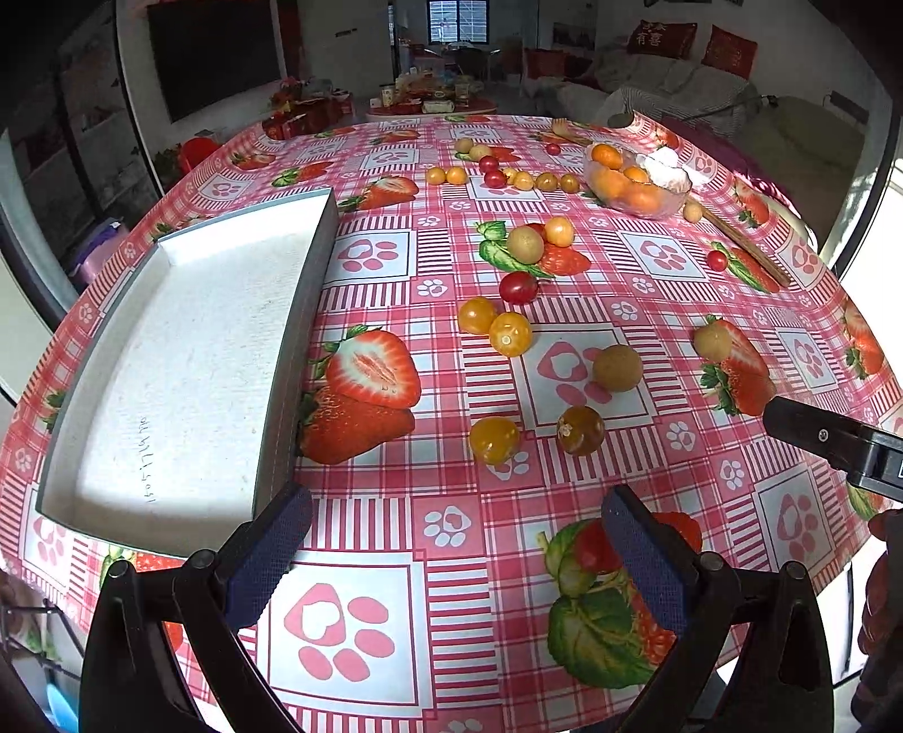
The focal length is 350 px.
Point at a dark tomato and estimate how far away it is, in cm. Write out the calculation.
Location: (580, 430)
Opposite edges: (581, 405), (581, 456)
Size in pixels = 456 - 405 = 51 px
True size: about 2.2 cm
Depth = focal length * true size / size in pixels = 350 * 2.2 / 51 = 15.1 cm
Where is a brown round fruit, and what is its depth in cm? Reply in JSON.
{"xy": [617, 368], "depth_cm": 16.0}
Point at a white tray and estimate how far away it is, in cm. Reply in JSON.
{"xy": [170, 367], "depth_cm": 18.2}
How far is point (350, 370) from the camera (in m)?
0.185
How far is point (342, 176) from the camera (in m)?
0.355
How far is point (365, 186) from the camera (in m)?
0.329
